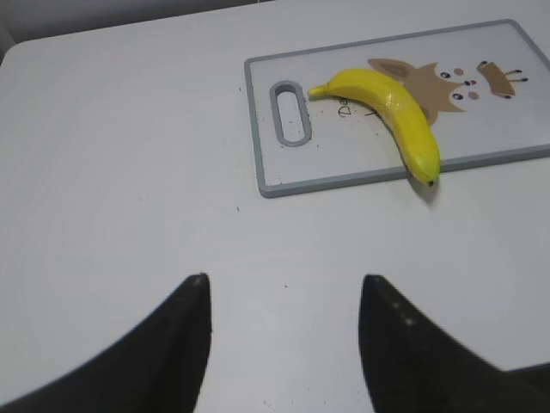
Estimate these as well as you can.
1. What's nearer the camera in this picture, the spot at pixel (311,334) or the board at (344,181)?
the spot at pixel (311,334)
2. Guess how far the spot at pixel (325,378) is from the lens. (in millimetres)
approximately 330 mm
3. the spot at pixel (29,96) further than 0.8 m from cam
no
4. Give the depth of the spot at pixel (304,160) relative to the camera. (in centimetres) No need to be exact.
approximately 46 cm
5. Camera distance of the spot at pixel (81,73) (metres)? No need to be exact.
approximately 0.60 m
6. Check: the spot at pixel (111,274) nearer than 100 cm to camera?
yes
